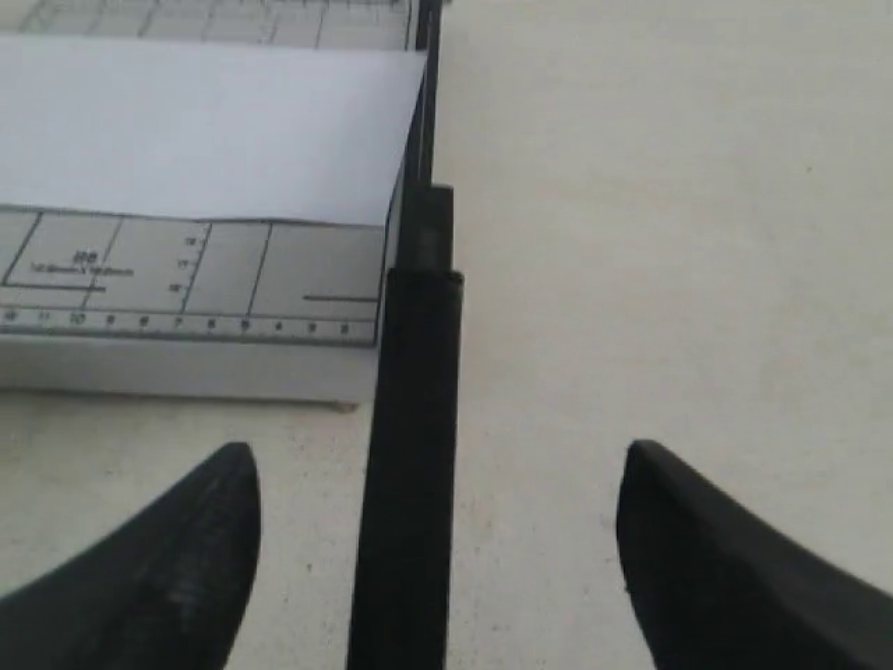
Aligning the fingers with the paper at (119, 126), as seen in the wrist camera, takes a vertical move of 4.3 centimeters up.
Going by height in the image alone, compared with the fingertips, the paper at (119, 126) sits higher.
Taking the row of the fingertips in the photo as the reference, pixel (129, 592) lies below it.
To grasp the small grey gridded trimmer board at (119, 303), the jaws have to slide left.
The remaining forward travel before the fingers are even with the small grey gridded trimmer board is 10.1 centimeters.
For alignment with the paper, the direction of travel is left.
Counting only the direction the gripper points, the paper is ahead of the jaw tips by 17.4 centimeters.
